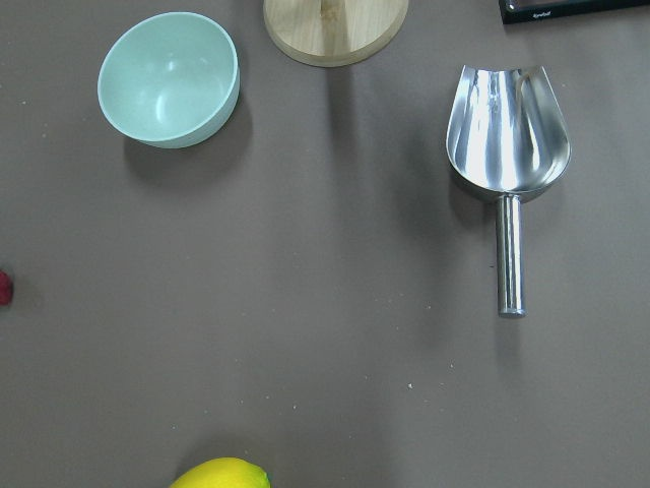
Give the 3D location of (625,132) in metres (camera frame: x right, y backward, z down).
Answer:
(0.261, -0.408, -0.096)

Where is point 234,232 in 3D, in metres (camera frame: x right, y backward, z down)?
(-0.086, -0.438, -0.009)

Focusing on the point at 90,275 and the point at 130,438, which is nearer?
the point at 130,438

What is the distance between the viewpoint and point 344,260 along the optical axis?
41.6cm

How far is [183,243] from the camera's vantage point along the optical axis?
44.3 centimetres

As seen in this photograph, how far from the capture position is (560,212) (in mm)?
399

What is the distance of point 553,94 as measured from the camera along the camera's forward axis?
0.396 m

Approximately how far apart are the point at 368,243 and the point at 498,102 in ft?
0.555

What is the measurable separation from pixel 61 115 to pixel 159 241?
193mm

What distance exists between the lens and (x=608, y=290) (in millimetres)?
378

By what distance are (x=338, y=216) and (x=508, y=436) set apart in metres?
0.226

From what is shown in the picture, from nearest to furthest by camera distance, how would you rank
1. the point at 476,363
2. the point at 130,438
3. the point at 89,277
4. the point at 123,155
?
the point at 476,363
the point at 130,438
the point at 89,277
the point at 123,155

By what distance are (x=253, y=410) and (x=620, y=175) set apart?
36.9cm

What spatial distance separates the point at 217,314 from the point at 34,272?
19.6 cm

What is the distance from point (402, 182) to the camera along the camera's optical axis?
1.400 feet

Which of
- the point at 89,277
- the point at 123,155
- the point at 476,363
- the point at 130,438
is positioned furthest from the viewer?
the point at 123,155

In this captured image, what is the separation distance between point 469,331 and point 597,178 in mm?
173

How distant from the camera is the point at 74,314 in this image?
0.441m

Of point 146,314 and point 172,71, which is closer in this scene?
point 146,314

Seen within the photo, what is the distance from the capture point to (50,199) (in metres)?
0.477

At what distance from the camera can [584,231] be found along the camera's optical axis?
392 mm

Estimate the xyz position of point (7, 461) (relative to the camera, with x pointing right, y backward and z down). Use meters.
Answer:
(-0.284, -0.415, 0.195)

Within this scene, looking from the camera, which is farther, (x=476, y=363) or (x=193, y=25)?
(x=193, y=25)
